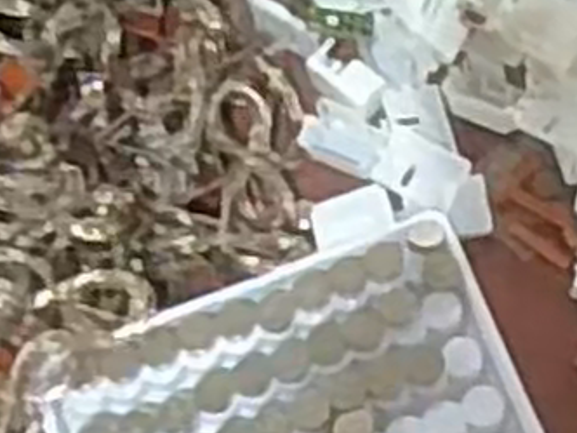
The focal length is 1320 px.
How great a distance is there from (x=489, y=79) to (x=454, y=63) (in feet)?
0.045

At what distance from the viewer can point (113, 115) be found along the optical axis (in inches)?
17.09

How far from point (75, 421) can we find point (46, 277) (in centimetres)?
4.4

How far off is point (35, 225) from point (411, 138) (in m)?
0.117

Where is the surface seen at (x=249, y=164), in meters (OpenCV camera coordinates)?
(-0.012, -0.016, 0.417)

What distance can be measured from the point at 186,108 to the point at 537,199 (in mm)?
114

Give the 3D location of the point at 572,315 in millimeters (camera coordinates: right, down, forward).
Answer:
(86, 30, 395)

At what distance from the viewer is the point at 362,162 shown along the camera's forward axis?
415 millimetres

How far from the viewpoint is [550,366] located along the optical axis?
1.268 feet

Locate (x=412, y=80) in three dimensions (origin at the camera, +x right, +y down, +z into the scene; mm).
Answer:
(41, -45, 432)

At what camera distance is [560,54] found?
408mm

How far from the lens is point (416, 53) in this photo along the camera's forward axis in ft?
1.425

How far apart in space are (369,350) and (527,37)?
113 mm

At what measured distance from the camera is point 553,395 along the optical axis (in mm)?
383

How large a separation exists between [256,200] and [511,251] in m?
0.081

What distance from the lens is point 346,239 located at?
40.0 centimetres

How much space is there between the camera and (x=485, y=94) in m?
0.425

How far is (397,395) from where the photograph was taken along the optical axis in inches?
14.84
